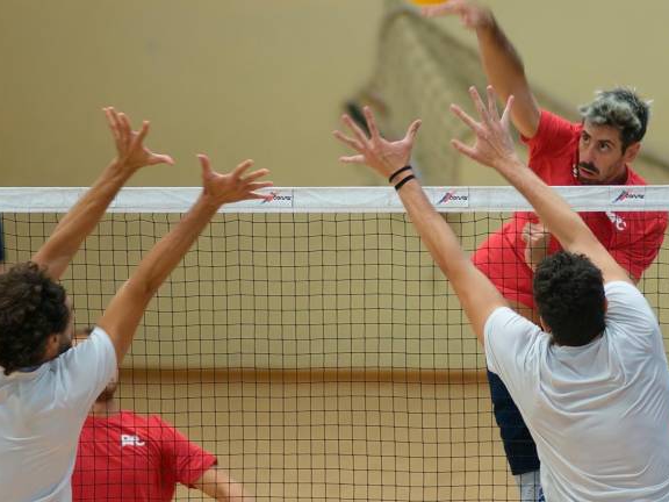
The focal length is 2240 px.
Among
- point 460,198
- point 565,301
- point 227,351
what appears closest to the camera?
point 565,301

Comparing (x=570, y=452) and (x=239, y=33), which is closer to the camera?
(x=570, y=452)

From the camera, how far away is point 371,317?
21341 millimetres

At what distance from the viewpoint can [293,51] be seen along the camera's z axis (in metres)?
21.5

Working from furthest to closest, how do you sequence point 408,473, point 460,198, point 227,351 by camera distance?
1. point 227,351
2. point 408,473
3. point 460,198

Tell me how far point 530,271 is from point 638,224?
612mm

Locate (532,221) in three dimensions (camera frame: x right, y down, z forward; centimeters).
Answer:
(91, -14, 1024)

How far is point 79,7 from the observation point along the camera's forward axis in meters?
21.9

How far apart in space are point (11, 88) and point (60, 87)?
1.71 feet

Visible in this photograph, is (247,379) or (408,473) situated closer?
(408,473)

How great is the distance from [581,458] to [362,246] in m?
14.8

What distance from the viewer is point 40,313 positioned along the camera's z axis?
6.59 m

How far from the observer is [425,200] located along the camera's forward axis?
7.73 meters

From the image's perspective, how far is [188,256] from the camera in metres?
21.9

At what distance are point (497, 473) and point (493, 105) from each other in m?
8.37

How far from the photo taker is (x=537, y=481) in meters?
10.2

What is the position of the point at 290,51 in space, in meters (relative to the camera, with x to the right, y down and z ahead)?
(-0.42, -1.91, 21.51)

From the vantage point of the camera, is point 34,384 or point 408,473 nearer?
point 34,384

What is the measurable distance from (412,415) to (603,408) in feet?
40.8

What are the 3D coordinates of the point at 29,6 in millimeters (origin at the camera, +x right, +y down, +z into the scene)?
(-2991, -2399, 21997)

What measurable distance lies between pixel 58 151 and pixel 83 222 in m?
14.9

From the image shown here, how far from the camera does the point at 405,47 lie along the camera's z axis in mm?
21446

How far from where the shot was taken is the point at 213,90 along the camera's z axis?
71.3ft
